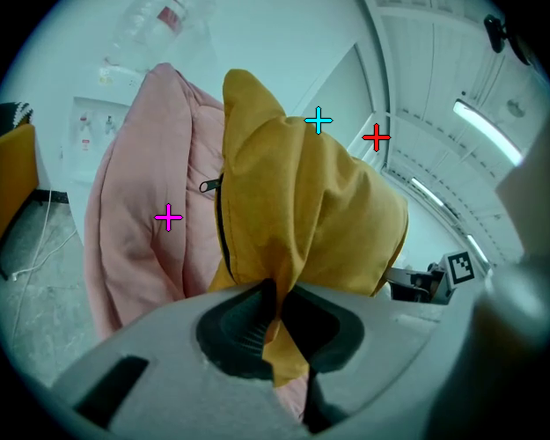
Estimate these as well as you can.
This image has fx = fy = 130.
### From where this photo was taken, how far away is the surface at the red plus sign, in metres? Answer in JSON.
{"estimate_m": 2.442}

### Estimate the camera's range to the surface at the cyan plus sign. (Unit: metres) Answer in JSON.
{"estimate_m": 1.289}

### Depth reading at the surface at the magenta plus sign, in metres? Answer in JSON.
{"estimate_m": 0.183}

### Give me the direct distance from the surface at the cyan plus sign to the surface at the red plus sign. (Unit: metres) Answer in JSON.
{"estimate_m": 2.446}

